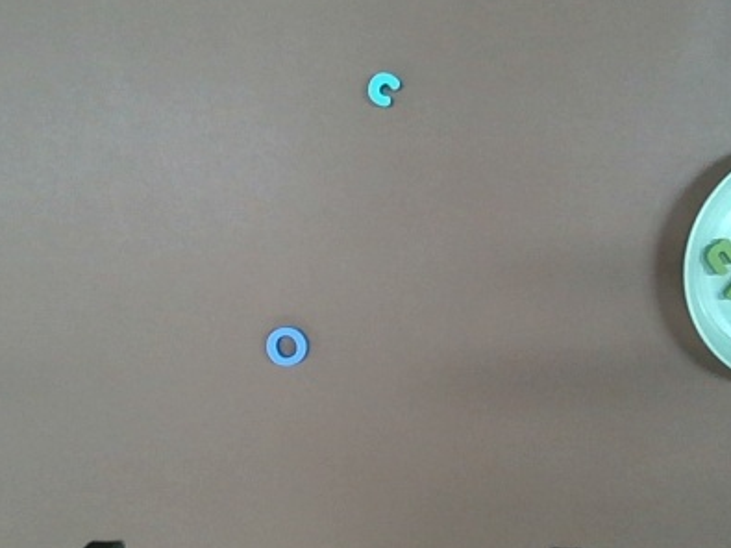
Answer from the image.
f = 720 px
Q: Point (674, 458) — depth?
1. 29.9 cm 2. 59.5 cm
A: 2
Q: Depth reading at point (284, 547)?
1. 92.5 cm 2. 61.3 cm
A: 2
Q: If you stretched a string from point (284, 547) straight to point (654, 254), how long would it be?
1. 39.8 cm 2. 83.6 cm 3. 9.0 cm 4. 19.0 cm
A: 1
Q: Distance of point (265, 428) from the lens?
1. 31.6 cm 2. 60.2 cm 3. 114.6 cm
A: 2
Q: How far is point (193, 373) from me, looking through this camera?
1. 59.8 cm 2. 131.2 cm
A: 1
